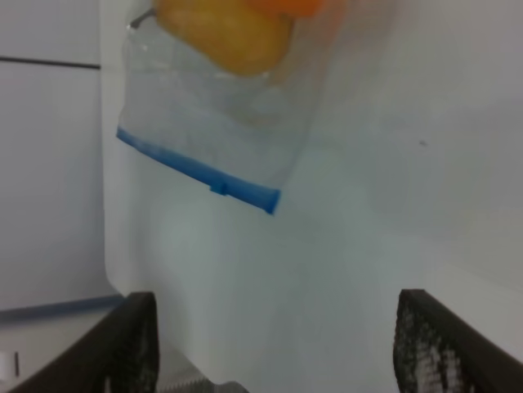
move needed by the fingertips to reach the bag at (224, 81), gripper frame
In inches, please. Left 1.4 in, up 0.2 in and forward 13.4 in
